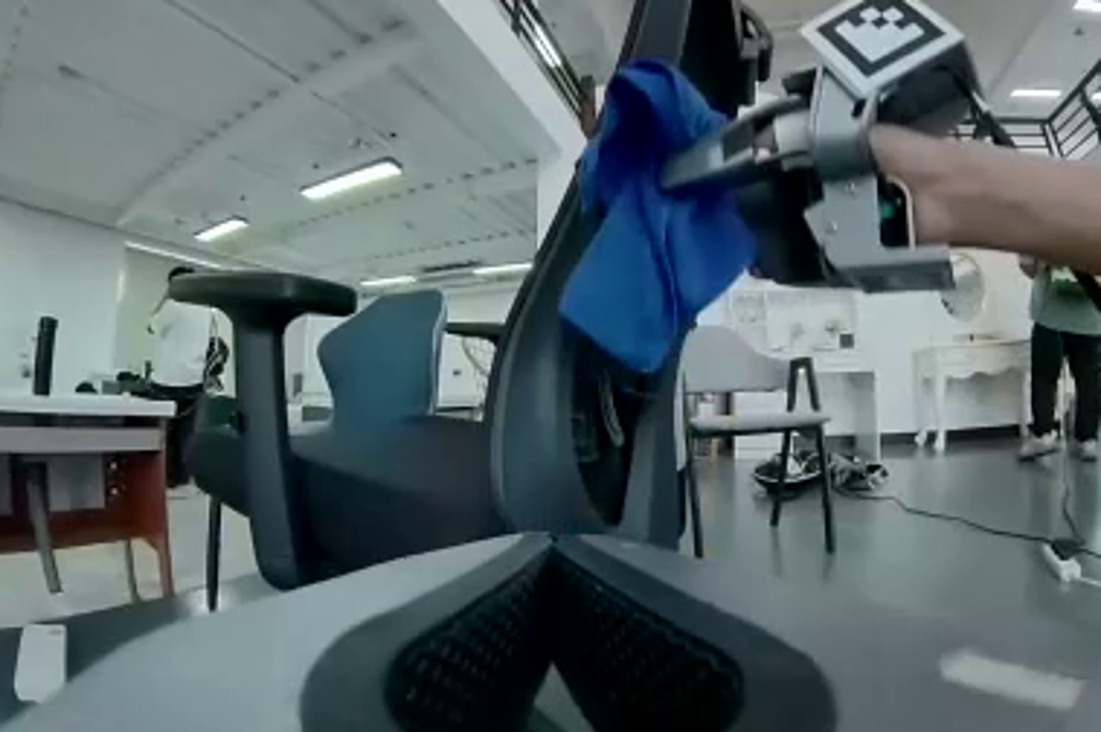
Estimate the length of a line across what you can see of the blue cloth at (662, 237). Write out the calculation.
True size ~ 20.2 cm
Edges: (646, 379), (681, 73)
Size in the image = sqrt((681 - 646)**2 + (379 - 73)**2) = 308 px
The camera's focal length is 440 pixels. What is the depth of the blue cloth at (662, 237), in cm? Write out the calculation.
Depth = focal length * true size / size in the image = 440 * 20.2 / 308 = 28.9 cm
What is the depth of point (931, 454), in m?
2.34
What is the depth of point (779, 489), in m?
1.47
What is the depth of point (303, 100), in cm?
262.1
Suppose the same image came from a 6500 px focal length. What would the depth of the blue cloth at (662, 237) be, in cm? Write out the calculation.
Depth = focal length * true size / size in the image = 6500 * 20.2 / 308 = 426.3 cm
